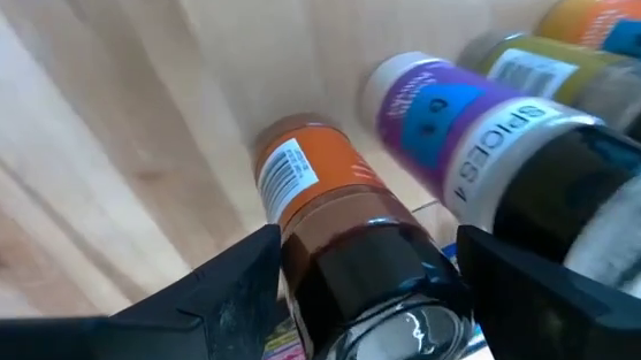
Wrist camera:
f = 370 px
which farther the purple-labelled spice jar at [456, 123] or the point at [570, 332]	the purple-labelled spice jar at [456, 123]
the purple-labelled spice jar at [456, 123] to the point at [570, 332] dist	7.9 cm
the point at [207, 153] range from camera	21.1 cm
the point at [315, 191]–the point at [607, 260] distance	8.2 cm
